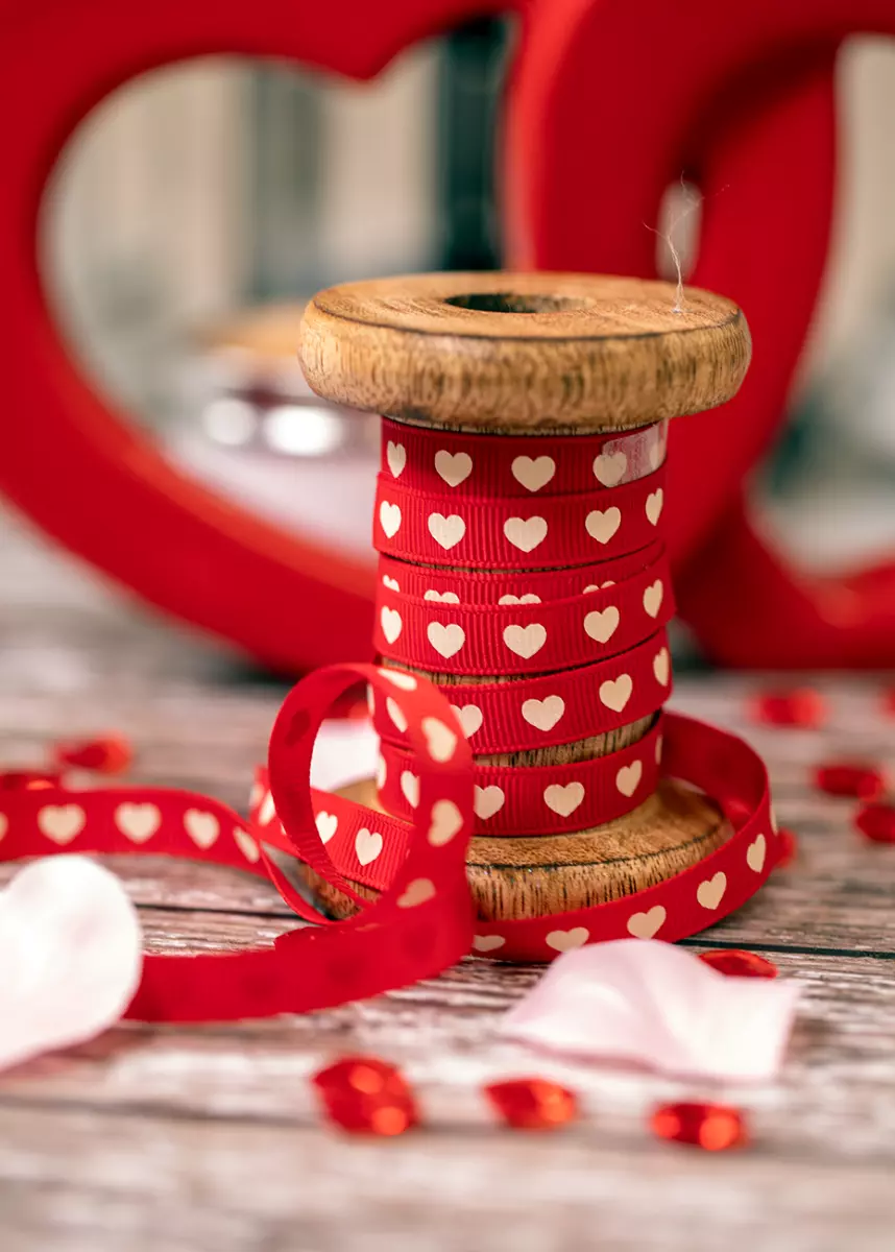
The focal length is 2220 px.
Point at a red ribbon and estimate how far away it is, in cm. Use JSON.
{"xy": [555, 702], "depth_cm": 29.1}
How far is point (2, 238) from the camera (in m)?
0.381
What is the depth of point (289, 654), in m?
0.398
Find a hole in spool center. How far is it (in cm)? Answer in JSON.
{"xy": [515, 303], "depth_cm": 30.5}
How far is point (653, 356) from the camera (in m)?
0.271
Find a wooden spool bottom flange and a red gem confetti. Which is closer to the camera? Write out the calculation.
Wooden spool bottom flange: at (565, 858), depth ≈ 29.4 cm
Red gem confetti: at (367, 1097), depth ≈ 26.4 cm
Comparison: 26.4 < 29.4
Answer: red gem confetti
